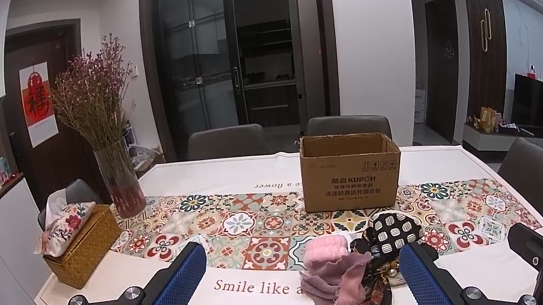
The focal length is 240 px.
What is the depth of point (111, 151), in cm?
53.3
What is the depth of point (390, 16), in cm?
129.0
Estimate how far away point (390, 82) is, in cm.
153.5
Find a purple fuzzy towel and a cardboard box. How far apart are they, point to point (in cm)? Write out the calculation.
Purple fuzzy towel: pixel (333, 287), depth ~ 35.4 cm
Cardboard box: pixel (346, 171), depth ~ 52.2 cm
Difference across the image ~ 19.9 cm
Depth difference = 52.2 - 35.4 = 16.8 cm
Straight-line distance = sqrt(difference across the image**2 + depth difference**2) = sqrt(19.9**2 + 16.8**2) = 26.0 cm
